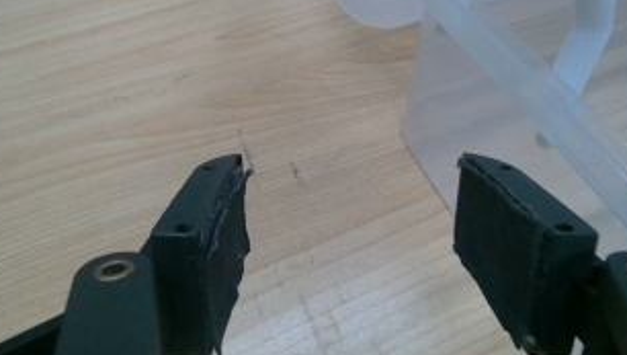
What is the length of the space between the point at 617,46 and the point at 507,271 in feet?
0.905

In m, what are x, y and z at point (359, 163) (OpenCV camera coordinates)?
(0.024, -0.008, 0.239)

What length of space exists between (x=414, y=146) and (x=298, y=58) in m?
0.098

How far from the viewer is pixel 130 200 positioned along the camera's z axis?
0.228 metres

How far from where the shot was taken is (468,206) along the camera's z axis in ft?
0.323

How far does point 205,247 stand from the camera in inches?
2.96

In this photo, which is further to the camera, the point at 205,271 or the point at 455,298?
the point at 455,298

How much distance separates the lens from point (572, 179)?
0.146 m

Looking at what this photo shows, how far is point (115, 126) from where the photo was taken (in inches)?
9.95

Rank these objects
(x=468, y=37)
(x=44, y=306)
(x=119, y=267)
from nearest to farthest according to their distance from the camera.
(x=119, y=267) → (x=468, y=37) → (x=44, y=306)

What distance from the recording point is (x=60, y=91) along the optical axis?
0.268 meters

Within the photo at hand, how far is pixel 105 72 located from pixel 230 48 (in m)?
0.080

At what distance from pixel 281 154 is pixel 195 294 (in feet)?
0.558

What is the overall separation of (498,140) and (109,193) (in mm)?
188

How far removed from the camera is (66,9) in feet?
1.013

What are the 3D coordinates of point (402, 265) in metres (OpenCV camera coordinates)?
(0.041, 0.041, 0.208)

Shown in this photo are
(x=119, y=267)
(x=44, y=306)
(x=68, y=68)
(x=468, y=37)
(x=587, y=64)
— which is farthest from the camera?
(x=68, y=68)

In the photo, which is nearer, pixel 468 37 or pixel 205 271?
pixel 205 271

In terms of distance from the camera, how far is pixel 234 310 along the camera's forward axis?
0.198 m

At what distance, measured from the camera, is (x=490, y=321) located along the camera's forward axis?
195 mm

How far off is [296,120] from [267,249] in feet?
0.261

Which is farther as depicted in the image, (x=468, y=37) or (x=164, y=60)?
(x=164, y=60)

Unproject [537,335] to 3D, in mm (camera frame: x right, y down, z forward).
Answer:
(39, 27, 78)
